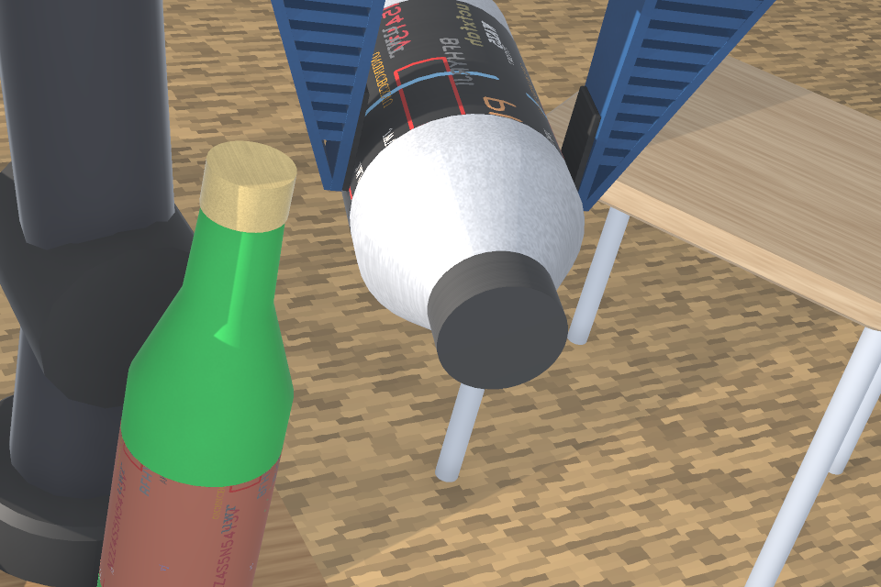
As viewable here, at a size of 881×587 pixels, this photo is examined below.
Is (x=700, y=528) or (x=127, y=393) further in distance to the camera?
(x=700, y=528)

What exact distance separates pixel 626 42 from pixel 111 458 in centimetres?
35.2

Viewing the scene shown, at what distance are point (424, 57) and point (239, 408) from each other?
0.19m

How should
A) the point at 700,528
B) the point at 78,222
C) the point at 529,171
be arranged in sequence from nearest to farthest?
the point at 529,171
the point at 78,222
the point at 700,528

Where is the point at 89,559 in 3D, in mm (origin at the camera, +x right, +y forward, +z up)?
(-144, 648, -109)

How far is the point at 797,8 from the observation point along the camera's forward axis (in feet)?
11.16

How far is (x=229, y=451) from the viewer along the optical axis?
0.55 m

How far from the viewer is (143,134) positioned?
56.4cm

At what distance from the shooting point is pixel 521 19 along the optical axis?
3023 mm

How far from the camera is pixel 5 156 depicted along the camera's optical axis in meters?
2.22

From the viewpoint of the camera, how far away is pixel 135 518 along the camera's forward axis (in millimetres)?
576

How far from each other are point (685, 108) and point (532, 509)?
49.8 cm

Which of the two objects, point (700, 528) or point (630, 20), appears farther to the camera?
point (700, 528)

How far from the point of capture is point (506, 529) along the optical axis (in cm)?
181.8

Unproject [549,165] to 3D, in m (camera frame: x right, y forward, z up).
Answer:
(0.026, 0.371, 0.030)

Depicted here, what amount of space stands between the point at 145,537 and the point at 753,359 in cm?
174.2

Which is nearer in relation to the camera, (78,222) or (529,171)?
(529,171)

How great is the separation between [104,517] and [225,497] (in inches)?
4.14

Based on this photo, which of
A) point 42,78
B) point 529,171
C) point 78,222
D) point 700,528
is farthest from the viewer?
point 700,528

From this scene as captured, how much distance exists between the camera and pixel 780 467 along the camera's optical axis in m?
2.04

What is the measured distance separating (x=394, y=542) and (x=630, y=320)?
627 millimetres

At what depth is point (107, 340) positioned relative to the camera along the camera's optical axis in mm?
594

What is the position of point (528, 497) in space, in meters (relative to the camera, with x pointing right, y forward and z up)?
(0.104, 1.873, -0.242)
